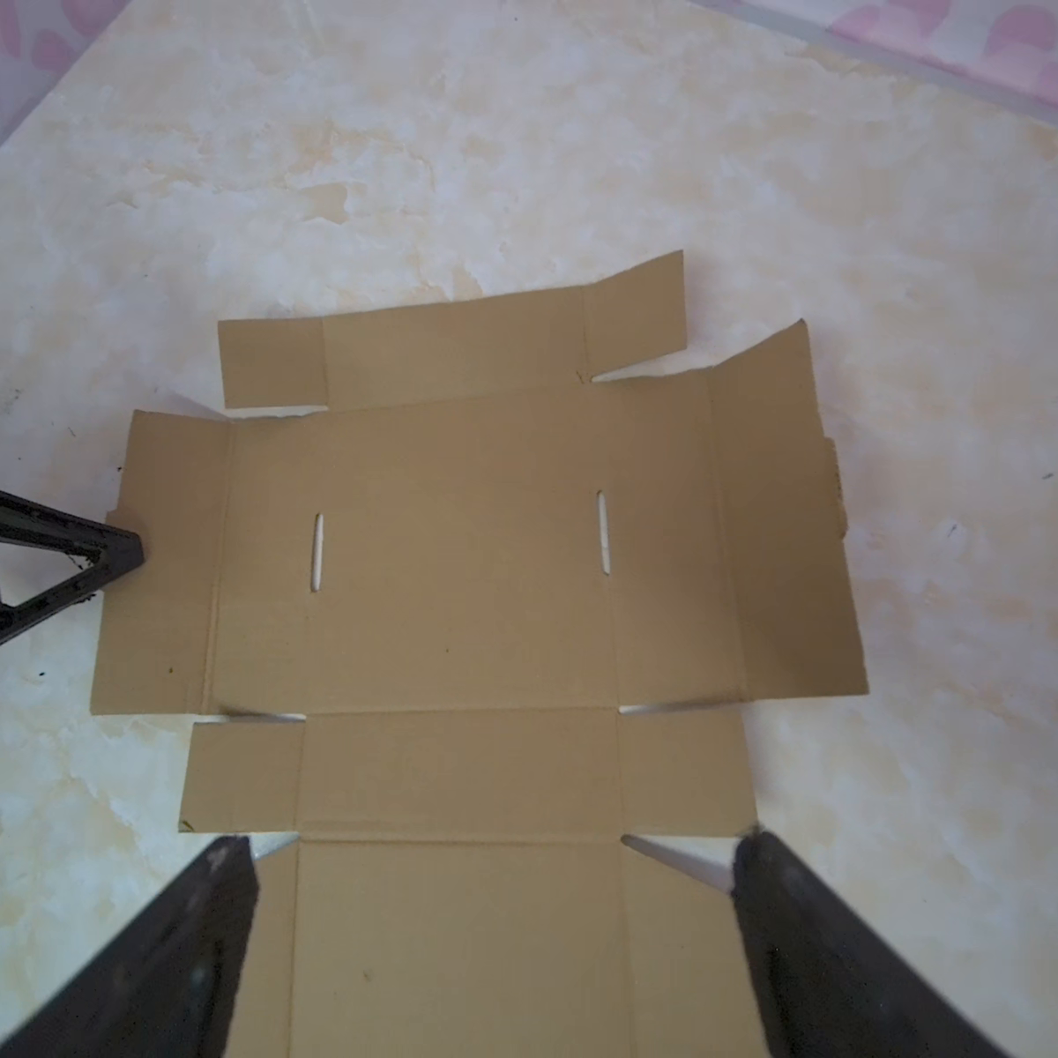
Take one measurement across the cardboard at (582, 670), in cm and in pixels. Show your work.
Physical size ≈ 28.5 cm
Endpoints: (223, 716), (858, 635)
Apparent size = √((858 - 223)² + (716 - 635)²) = 640 px
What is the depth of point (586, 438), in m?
0.303
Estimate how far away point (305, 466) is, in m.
0.325
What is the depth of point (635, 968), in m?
0.239
